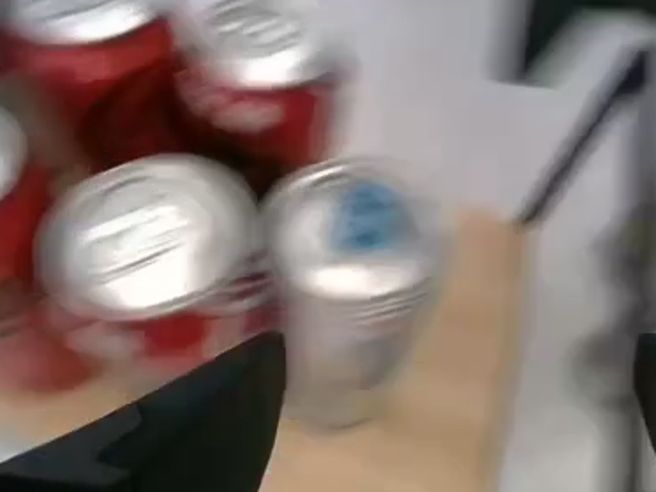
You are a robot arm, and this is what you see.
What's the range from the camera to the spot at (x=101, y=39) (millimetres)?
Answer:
Roughly 219 millimetres
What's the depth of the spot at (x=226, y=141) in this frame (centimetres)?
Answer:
Roughly 23.1 centimetres
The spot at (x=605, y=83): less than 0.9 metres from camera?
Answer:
Yes
